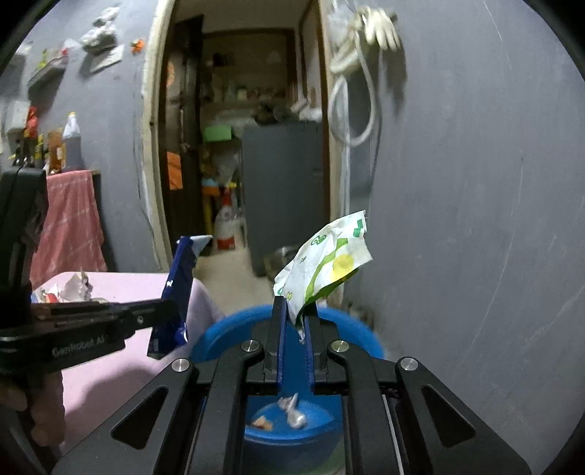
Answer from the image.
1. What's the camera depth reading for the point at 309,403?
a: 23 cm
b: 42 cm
b
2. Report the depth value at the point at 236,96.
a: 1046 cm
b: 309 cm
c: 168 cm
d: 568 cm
c
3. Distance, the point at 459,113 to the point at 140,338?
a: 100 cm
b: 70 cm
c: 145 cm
b
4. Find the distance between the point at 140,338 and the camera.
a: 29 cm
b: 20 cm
b
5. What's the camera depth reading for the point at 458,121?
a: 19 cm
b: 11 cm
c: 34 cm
c
